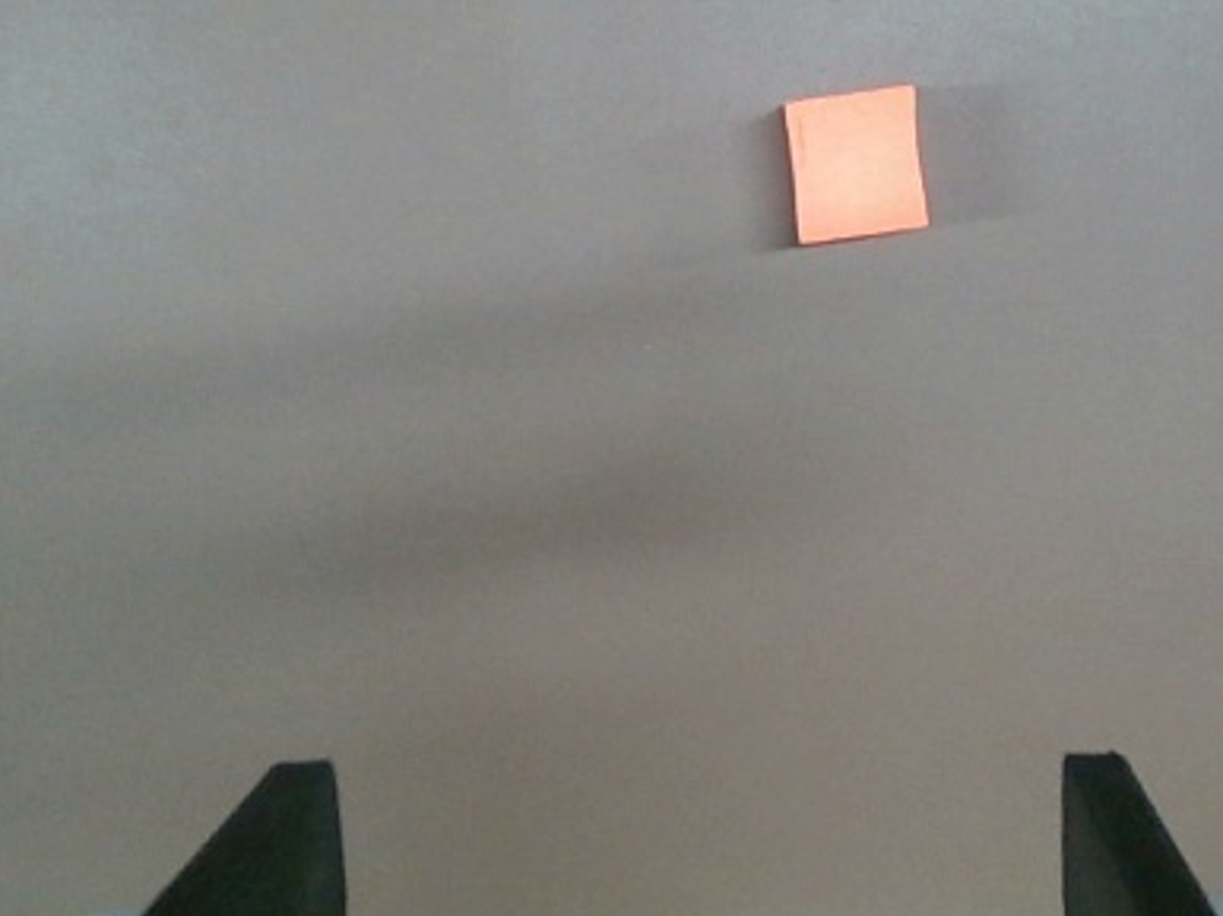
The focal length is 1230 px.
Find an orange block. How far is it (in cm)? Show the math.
Position in the image: (857, 172)
Edges: (849, 94), (864, 236)
Span in the image = √((864 − 849)² + (236 − 94)²) = 143 px
Real span ≈ 6.5 cm
Distance from the camera = focal length × real span / span in the image = 1230 × 6.5 / 143 = 55.9 cm
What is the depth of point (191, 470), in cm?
64.1
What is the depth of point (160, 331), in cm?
62.8
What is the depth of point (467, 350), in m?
0.626
